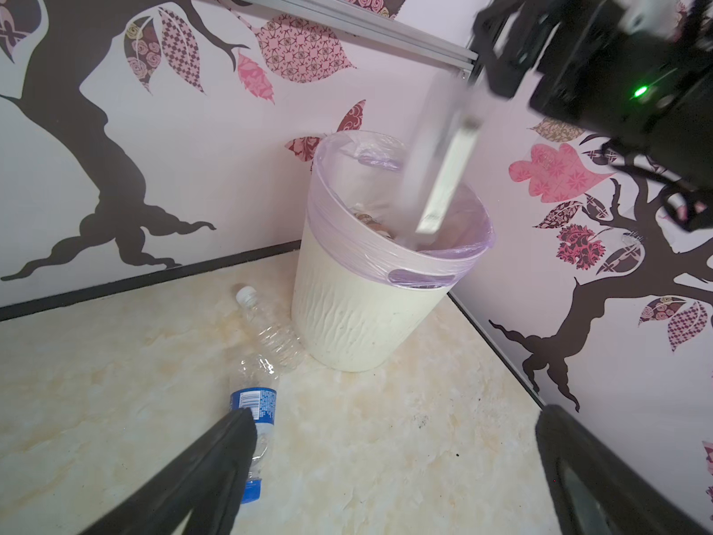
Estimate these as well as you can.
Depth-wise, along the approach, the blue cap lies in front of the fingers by 14 cm.
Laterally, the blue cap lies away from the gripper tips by 16 cm to the left.
